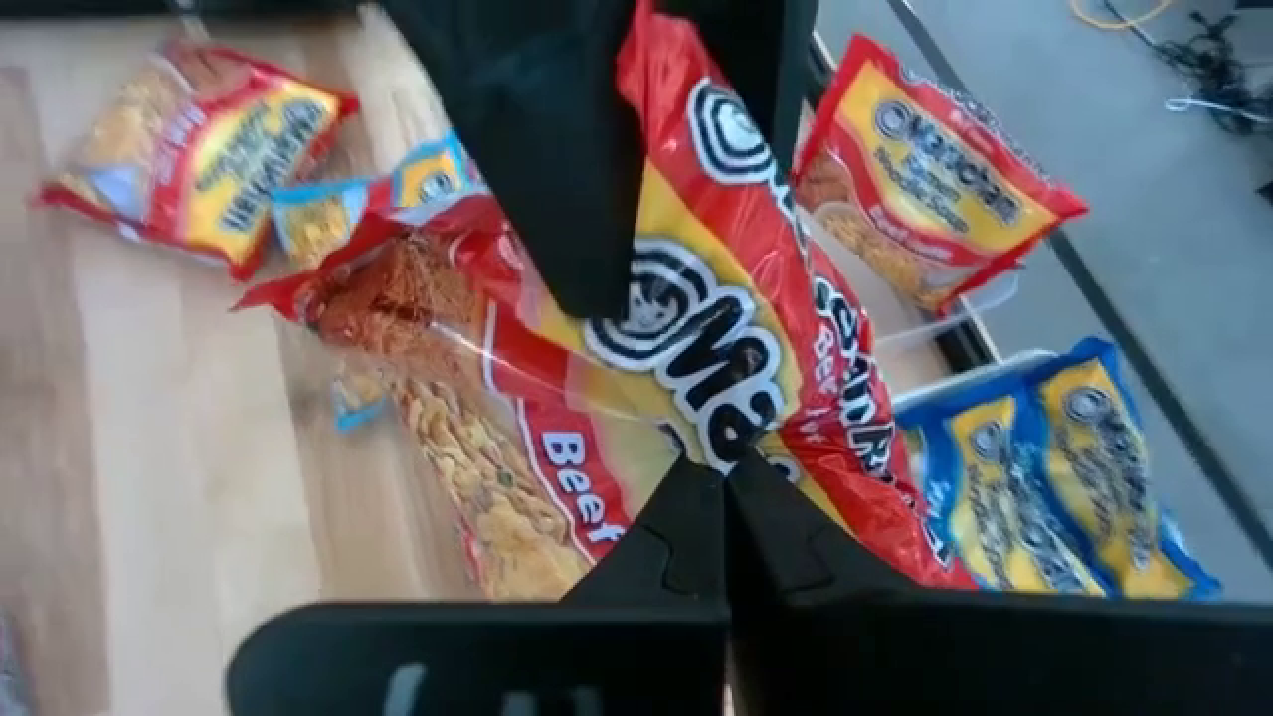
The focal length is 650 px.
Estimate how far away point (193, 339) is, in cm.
33.9
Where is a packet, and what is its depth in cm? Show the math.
Pixel: (921, 185)
Edge pixels: (824, 99), (1017, 264)
Span in pixels = sqrt((1017 - 824)**2 + (264 - 99)**2) = 254 px
Actual span ~ 14.4 cm
Depth = focal length * actual span / span in pixels = 650 * 14.4 / 254 = 36.9 cm
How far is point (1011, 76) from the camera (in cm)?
194.3
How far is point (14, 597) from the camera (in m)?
0.279
